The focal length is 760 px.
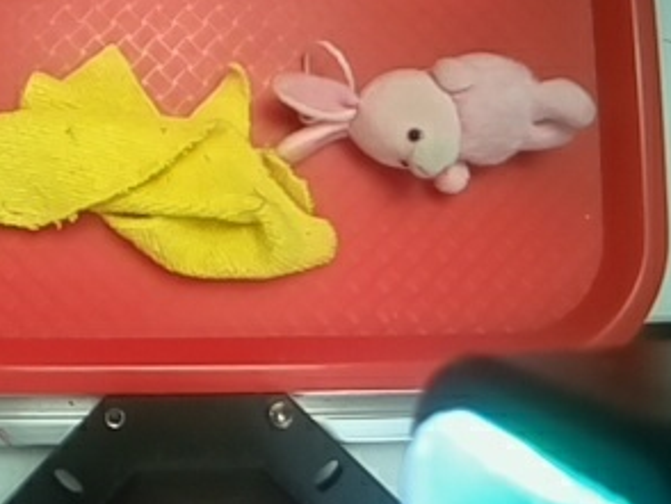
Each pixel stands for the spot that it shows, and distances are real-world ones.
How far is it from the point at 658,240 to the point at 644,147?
0.036 meters

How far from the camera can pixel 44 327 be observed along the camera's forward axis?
0.875 ft

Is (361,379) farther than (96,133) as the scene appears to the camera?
Yes

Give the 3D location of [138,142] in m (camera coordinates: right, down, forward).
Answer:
(-0.066, -0.037, 0.252)

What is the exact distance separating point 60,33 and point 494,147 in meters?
0.164

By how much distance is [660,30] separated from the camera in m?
0.343

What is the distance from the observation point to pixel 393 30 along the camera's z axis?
0.304 m

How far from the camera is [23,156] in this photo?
245mm

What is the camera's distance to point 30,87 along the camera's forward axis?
9.97 inches

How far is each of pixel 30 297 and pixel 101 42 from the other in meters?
0.101

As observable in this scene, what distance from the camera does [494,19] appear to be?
31.6cm

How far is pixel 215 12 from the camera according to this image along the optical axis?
284mm

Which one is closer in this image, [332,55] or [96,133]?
[96,133]

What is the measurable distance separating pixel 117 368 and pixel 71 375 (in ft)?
0.055

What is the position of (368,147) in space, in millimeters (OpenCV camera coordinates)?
(13, -38, 282)

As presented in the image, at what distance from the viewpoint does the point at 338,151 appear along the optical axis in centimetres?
29.6

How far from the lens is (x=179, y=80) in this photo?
0.280 m

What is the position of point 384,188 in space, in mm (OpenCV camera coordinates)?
(19, -25, 302)

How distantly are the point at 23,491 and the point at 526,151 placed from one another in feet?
0.759

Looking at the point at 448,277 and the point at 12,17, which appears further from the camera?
the point at 448,277

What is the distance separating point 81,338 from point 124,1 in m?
0.130
